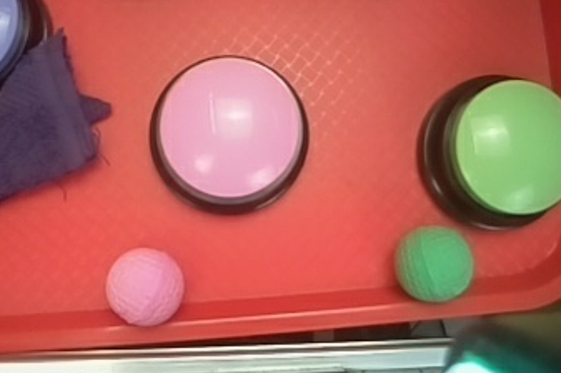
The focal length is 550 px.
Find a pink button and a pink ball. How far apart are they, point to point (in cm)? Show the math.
Pink button: at (227, 129), depth ≈ 28.3 cm
Pink ball: at (145, 288), depth ≈ 28.4 cm
Gap across the image ≈ 9.3 cm
Depth gap = 28.4 - 28.3 = 0.1 cm
Distance = √(gap across the image² + depth gap²) = √(9.3² + 0.1²) = 9.3 cm
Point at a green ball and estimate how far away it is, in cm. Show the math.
Position in the image: (433, 263)
Edge pixels: (395, 264), (473, 264)
Apparent span = 473 - 395 = 78 px
Actual span ≈ 4.0 cm
Distance from the camera = focal length × actual span / apparent span = 550 × 4.0 / 78 = 28.2 cm
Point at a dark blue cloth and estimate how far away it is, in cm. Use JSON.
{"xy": [7, 132], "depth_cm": 29.6}
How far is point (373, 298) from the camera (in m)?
0.306
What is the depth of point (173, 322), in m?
0.299
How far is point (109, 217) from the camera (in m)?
0.311
